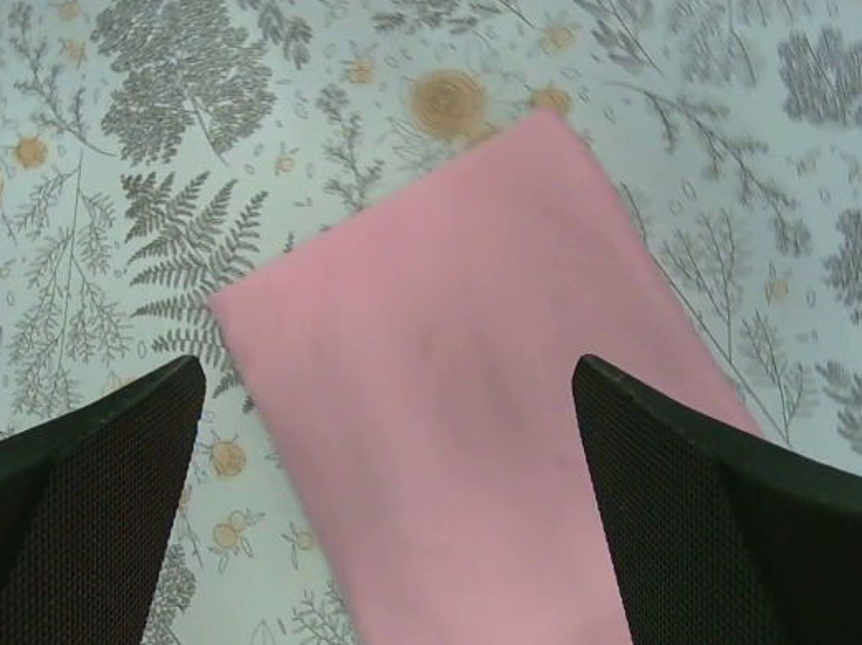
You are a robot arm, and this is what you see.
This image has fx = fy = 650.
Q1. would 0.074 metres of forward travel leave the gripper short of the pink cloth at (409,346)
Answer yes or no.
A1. yes

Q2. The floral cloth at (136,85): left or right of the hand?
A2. Looks like left.

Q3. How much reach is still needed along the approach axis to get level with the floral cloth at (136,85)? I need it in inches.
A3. 10.1 inches along the approach axis.

